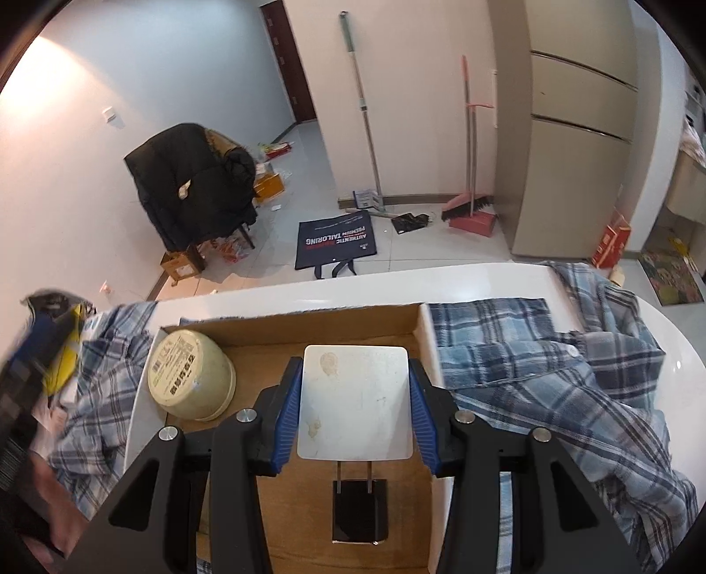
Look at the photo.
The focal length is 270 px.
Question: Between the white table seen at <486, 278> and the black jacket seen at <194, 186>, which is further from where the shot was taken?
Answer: black jacket

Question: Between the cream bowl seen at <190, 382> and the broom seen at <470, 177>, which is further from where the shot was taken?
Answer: broom

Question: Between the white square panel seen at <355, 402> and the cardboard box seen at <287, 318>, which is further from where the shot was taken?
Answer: cardboard box

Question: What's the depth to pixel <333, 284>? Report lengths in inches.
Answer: 10.5

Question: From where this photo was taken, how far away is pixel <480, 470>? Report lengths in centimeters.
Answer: 5.1

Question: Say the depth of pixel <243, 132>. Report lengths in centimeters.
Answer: 238.4

